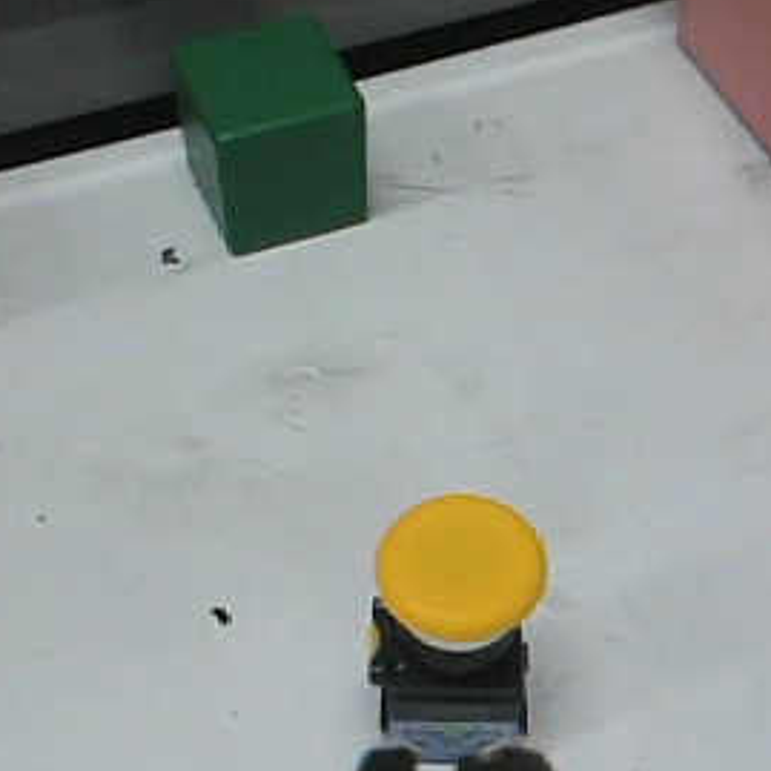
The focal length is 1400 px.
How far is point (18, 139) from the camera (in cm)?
47.5
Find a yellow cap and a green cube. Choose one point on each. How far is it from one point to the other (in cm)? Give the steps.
Yellow cap: at (462, 566), depth ≈ 30.7 cm
Green cube: at (273, 110), depth ≈ 42.8 cm
Offset in the image plane ≈ 14.8 cm
Depth offset = 42.8 - 30.7 = 12.1 cm
Total distance = √(offset in the image plane² + depth offset²) = √(14.8² + 12.1²) = 19.1 cm
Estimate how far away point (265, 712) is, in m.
0.37
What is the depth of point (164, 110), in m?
0.49
